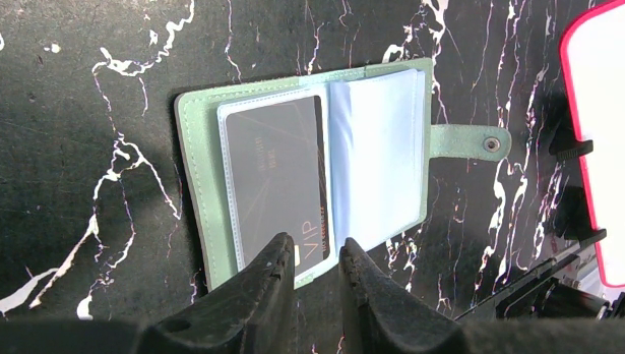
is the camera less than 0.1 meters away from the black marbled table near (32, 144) No.
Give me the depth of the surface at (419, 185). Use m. Roughly 0.271 meters.
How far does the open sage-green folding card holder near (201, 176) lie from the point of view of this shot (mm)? Roughly 175 millimeters.
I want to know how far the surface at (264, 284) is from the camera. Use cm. Roughly 9.7 centimeters.
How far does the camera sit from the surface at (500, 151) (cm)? Roughly 27.0 centimeters.
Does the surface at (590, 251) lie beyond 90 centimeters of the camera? No.
